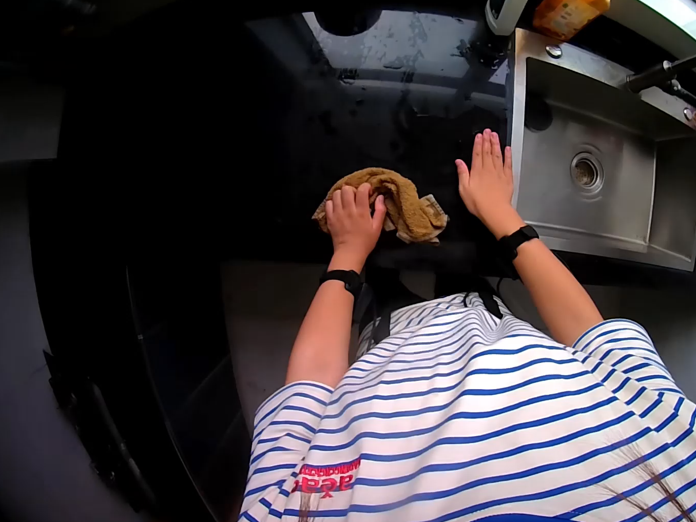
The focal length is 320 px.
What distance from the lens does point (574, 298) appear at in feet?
1.06

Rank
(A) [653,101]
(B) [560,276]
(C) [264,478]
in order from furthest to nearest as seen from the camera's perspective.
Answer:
(A) [653,101] > (B) [560,276] > (C) [264,478]

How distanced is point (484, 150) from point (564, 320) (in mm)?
317

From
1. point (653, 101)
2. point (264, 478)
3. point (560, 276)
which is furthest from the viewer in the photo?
point (653, 101)

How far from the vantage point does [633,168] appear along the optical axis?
0.65 meters

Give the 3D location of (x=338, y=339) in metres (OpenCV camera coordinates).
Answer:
(-0.014, 0.101, 0.402)

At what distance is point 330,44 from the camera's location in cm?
51.5

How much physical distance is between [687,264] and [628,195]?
1.053ft

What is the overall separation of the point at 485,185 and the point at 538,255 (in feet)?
0.49

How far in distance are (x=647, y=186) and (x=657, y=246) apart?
19.0 centimetres

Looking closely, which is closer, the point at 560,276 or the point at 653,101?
the point at 560,276

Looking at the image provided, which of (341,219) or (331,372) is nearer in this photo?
(331,372)

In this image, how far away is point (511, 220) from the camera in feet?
1.37

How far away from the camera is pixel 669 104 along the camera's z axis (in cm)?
36.9

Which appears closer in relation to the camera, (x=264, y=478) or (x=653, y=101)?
(x=264, y=478)

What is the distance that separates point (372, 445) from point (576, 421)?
14.4 cm

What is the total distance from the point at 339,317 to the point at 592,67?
690 millimetres

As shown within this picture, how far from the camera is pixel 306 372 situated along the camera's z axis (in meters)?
0.35

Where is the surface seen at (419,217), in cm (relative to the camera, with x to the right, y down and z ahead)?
(11.4, -7.1, 49.7)

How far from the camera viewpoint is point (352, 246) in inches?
20.11

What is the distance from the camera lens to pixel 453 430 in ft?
0.60

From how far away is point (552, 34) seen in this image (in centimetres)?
41.5

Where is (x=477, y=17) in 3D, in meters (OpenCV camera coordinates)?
(0.233, -0.523, 0.476)
